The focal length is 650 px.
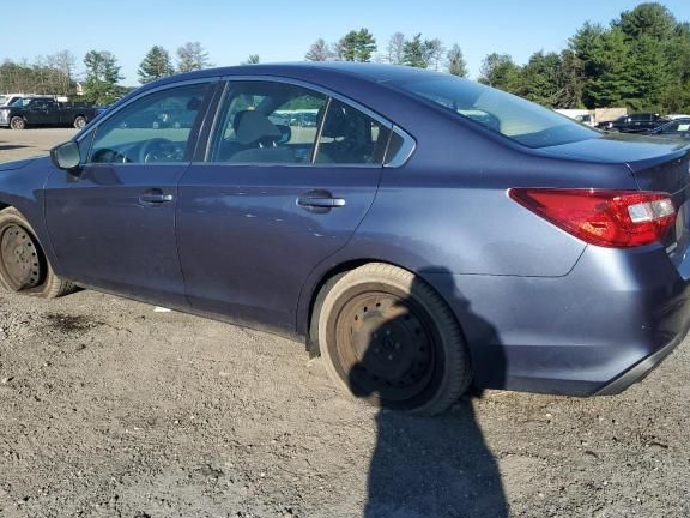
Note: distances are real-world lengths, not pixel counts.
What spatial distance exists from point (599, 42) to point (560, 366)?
81198mm

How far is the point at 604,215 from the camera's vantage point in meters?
2.51

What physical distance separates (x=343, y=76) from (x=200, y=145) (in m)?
0.92

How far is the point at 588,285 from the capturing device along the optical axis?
253cm

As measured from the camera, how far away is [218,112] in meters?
3.62

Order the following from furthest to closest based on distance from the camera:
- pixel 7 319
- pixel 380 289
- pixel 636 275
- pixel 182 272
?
1. pixel 7 319
2. pixel 182 272
3. pixel 380 289
4. pixel 636 275

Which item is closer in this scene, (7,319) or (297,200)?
(297,200)

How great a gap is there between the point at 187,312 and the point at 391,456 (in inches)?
64.6

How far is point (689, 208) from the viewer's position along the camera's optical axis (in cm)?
309

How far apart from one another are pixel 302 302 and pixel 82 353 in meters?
1.59

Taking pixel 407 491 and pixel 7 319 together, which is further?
pixel 7 319

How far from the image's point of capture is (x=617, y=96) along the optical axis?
241 ft

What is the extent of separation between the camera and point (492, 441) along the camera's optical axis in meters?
2.91

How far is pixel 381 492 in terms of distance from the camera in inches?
100

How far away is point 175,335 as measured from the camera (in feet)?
13.9

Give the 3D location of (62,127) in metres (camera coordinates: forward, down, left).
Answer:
(39.04, -7.96, 17.13)

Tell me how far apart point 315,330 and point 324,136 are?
980 millimetres

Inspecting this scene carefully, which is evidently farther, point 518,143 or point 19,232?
point 19,232

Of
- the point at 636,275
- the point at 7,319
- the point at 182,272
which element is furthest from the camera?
the point at 7,319

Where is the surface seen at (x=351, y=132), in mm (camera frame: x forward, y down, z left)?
(3145, -614, -32)

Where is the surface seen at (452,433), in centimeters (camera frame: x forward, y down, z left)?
(298, 80, -49)

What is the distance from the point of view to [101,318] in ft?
14.9

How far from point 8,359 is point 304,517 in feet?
7.75
